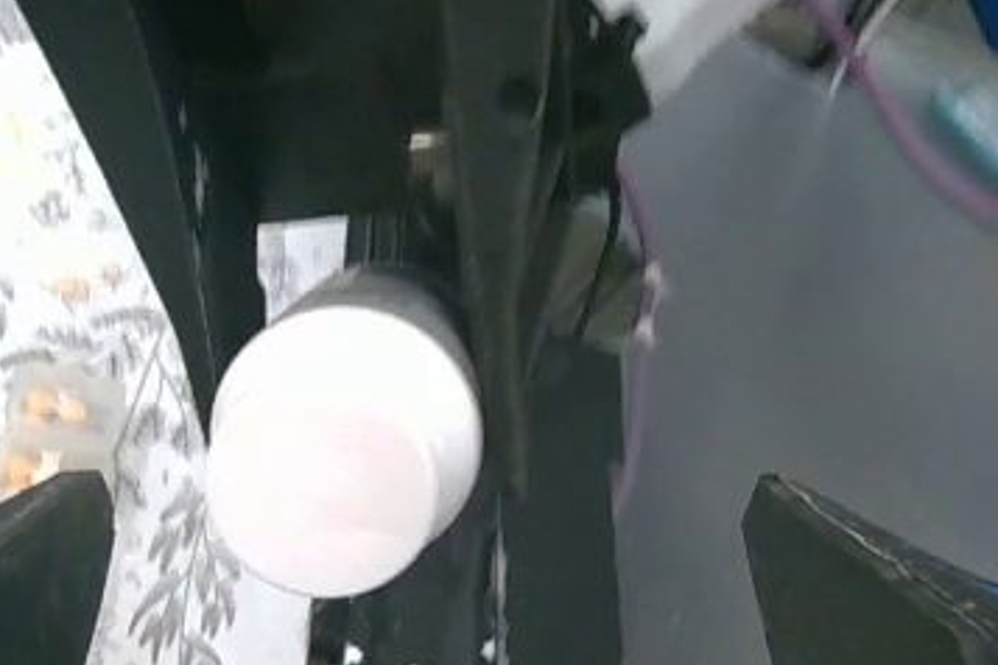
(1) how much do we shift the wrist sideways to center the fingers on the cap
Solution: 0.5 inches left
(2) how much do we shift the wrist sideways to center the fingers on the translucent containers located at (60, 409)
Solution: 5.5 inches left
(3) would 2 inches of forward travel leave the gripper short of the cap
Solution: Nope
